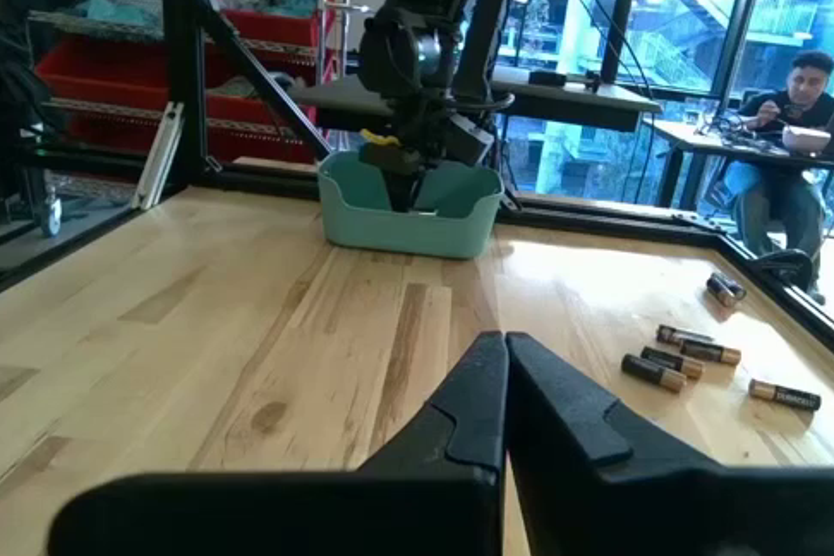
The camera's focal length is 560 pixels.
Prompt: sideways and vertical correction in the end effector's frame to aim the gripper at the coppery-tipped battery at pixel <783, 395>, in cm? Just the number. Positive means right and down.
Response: (+24.0, +19.2)

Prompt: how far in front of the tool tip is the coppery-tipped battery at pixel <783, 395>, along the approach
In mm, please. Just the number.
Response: 265

